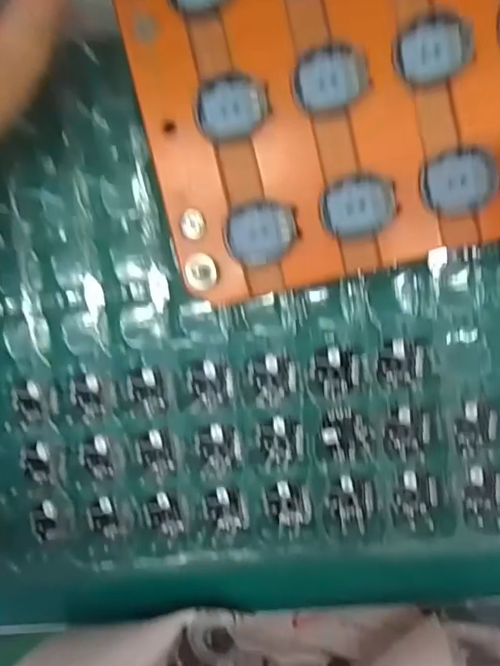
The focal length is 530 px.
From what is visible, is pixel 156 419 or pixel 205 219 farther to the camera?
pixel 156 419

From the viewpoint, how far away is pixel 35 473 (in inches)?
10.88

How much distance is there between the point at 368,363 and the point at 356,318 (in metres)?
0.02

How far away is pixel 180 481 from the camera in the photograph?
273 millimetres

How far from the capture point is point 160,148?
223 mm

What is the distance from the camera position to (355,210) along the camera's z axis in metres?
0.22

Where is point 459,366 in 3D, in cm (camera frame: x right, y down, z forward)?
(10.1, 1.6, 25.6)

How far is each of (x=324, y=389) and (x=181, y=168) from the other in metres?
0.12

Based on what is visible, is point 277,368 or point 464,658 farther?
point 277,368

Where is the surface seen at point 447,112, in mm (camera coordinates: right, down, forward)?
(79, -88, 212)

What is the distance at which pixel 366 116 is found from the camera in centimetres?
21.5

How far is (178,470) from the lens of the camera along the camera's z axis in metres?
0.27

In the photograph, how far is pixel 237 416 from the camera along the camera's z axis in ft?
0.88

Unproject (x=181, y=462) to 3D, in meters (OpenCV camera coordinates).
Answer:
(-0.035, 0.066, 0.272)

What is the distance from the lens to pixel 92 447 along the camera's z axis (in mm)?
277

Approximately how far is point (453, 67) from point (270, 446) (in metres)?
0.19

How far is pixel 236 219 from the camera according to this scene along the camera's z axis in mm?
222

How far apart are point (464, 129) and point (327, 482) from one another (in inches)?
6.76

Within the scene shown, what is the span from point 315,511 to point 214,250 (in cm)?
14.0

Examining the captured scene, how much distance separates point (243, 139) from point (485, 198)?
10.1 centimetres

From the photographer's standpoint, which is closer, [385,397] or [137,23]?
[137,23]
